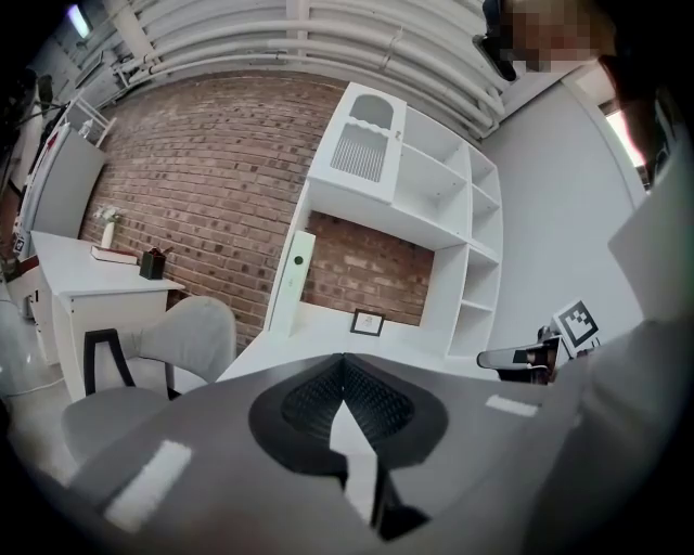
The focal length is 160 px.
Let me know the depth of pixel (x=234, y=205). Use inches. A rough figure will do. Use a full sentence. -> Relative to the camera, pixel (x=234, y=205) sits at a depth of 28 in.
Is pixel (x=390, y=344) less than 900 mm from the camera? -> yes
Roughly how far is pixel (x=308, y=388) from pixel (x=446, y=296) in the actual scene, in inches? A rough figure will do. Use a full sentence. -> Measured in 3D, the distance from pixel (x=308, y=388) to pixel (x=446, y=296) is 31 in.
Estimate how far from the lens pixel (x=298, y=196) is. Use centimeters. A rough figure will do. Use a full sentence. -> Pixel (x=298, y=196) has a depth from the camera of 78 cm.
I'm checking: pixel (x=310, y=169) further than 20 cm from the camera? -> yes
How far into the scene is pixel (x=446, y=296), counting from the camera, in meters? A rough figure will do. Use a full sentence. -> Relative to the camera, pixel (x=446, y=296) sits at a depth of 0.68 m.
